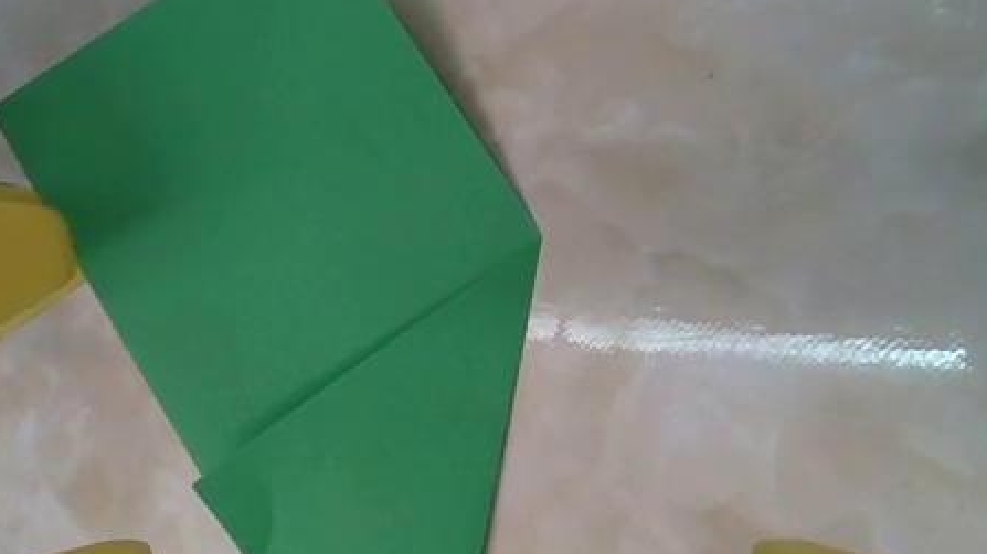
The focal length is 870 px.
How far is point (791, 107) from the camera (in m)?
0.16
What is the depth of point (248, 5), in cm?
19.2
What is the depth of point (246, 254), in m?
0.19
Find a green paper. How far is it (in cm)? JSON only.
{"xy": [308, 246], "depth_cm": 19.0}
